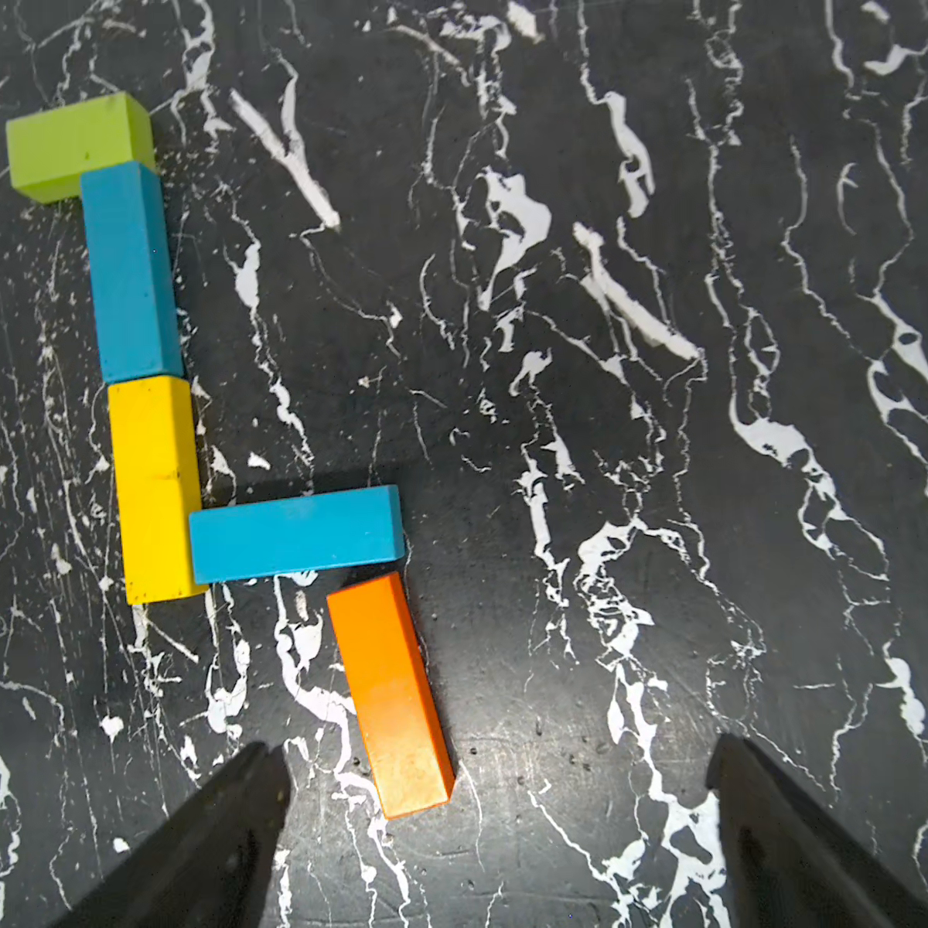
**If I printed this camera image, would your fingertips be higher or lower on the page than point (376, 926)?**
The fingertips are higher in the camera image.

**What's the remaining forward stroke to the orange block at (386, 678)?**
About 93 millimetres along the axis.

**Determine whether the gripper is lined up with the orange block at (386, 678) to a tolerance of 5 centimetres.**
no

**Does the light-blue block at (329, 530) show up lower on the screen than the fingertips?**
No.

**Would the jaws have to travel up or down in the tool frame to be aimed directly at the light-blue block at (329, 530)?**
Move down.

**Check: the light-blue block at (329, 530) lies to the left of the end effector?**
yes

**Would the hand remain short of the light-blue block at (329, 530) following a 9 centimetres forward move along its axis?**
yes

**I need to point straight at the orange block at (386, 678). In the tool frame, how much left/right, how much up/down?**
It's 49 millimetres to the left and 79 millimetres down.

